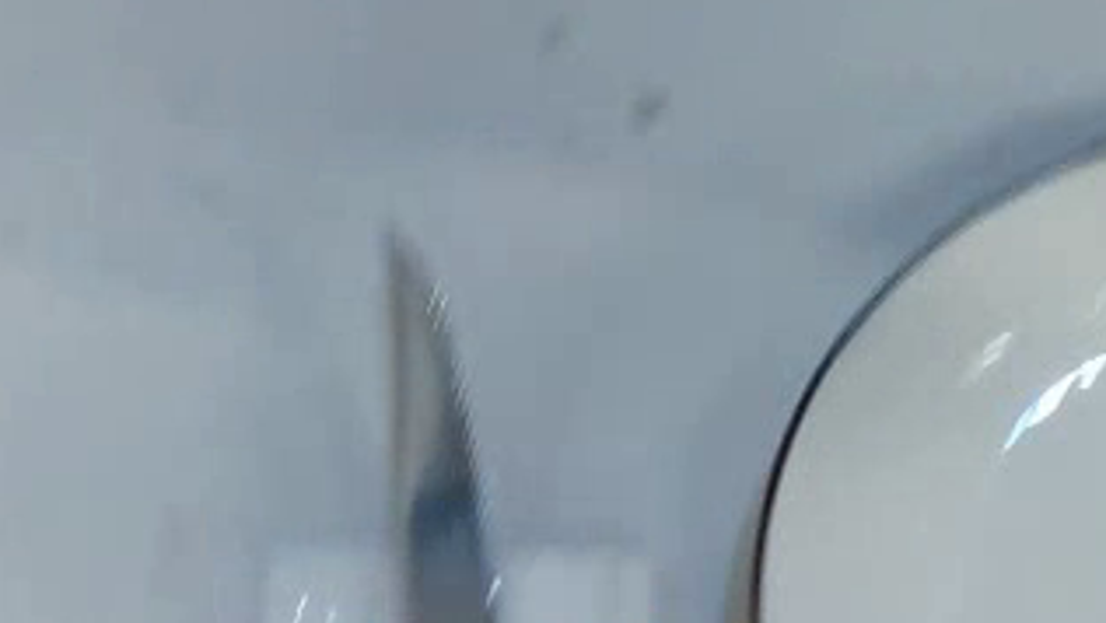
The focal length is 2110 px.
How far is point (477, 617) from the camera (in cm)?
38.0
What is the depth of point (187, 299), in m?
0.426
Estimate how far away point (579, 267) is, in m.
0.419
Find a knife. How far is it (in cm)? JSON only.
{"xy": [442, 561], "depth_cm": 39.2}
